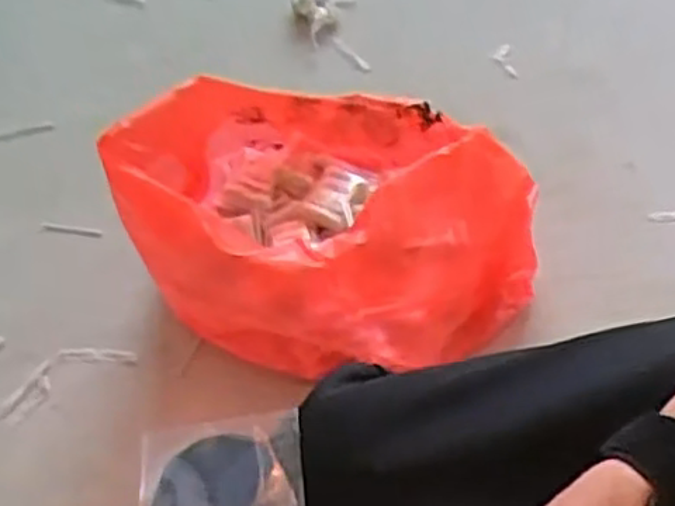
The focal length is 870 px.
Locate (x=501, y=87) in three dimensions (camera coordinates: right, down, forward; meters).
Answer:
(0.220, -0.222, 1.164)

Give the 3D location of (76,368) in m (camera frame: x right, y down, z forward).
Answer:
(-0.279, 0.124, 0.923)

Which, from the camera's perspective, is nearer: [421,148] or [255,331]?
[255,331]

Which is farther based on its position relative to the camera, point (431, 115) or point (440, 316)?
point (431, 115)

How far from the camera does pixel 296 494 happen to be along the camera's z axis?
13.68 inches

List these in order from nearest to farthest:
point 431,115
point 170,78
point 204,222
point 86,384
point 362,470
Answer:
point 362,470 → point 204,222 → point 86,384 → point 431,115 → point 170,78

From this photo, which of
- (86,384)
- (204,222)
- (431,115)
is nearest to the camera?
(204,222)

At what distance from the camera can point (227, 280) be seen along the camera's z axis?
809mm

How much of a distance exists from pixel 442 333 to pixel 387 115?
279 mm

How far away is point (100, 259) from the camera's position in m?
1.007

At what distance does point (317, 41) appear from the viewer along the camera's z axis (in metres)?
1.232

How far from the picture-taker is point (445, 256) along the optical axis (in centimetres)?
85.6

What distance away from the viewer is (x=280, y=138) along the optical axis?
3.353ft

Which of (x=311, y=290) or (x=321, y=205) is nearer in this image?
(x=311, y=290)

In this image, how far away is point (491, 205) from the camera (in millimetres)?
885

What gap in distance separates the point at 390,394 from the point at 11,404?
0.656 meters

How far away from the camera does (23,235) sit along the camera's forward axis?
104.4 centimetres

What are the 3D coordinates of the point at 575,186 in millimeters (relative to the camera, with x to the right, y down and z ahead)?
(296, -83, 1078)

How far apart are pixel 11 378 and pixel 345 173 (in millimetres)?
425

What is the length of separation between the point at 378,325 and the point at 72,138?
1.676ft

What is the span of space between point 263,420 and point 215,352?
0.529 m

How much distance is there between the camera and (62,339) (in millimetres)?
943

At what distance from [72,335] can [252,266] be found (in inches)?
10.57
